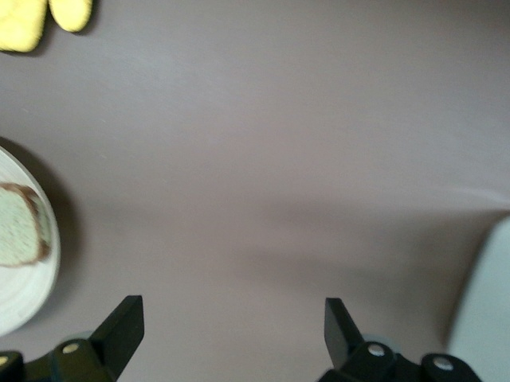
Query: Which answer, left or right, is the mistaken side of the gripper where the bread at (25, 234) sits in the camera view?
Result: Right
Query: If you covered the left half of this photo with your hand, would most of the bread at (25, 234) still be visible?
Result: No
